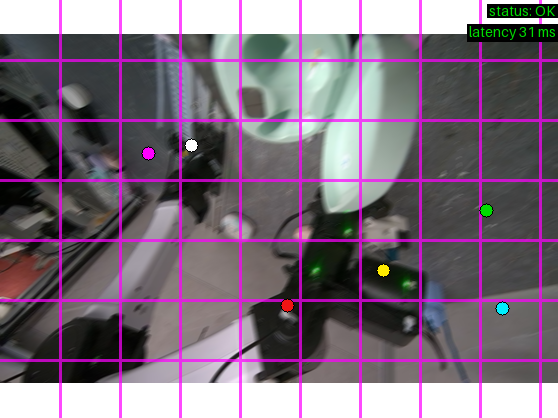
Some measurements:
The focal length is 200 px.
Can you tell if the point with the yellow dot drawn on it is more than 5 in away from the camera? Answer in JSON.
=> {"estimate": true}
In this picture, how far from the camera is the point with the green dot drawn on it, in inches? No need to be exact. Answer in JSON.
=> {"estimate_in": 13}
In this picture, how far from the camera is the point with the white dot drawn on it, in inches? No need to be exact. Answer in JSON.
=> {"estimate_in": 18}
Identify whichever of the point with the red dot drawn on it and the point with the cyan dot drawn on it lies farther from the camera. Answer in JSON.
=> {"estimate": "point with the cyan dot drawn on it"}
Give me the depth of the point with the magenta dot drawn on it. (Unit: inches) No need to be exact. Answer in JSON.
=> {"estimate_in": 21}
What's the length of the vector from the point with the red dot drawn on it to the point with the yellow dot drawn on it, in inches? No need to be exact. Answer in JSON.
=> {"estimate_in": 4}
